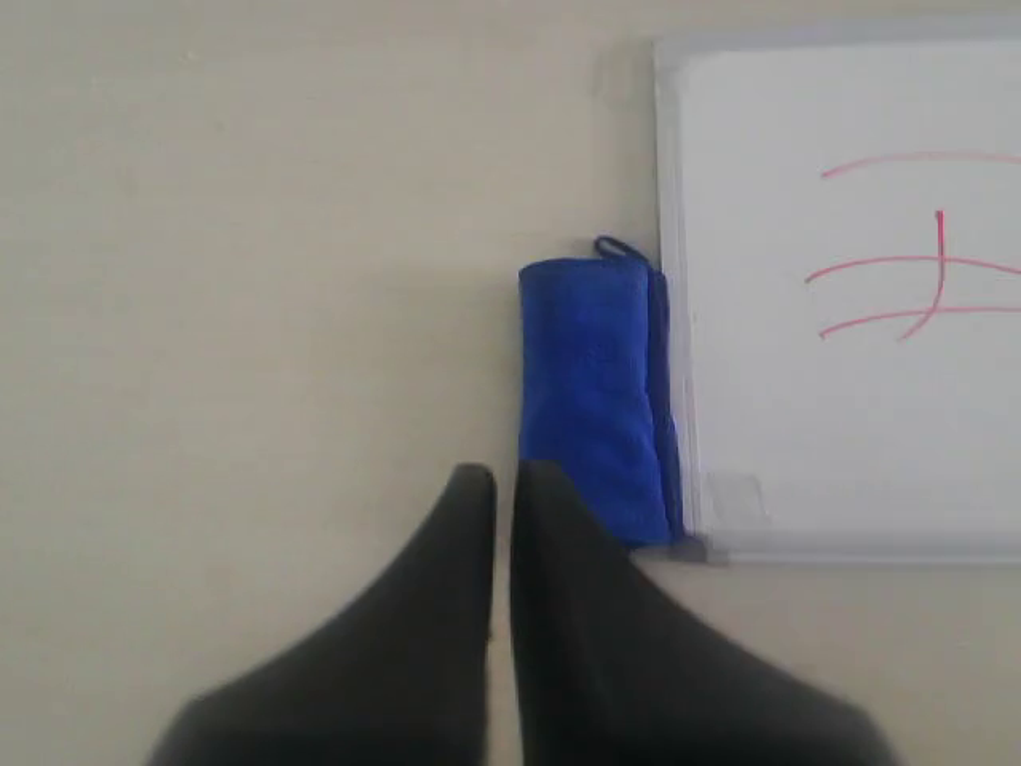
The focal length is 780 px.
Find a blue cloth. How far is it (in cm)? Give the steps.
Pixel: (589, 398)
Opposite edges: (522, 400), (669, 388)
Apparent size = √((669 - 522)² + (400 - 388)²) = 147 px
Real size ≈ 7.4 cm
Distance = focal length × real size / apparent size = 780 × 7.4 / 147 = 39.3 cm
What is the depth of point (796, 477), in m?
0.40
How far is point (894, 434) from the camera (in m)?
0.40
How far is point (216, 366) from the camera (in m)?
0.46
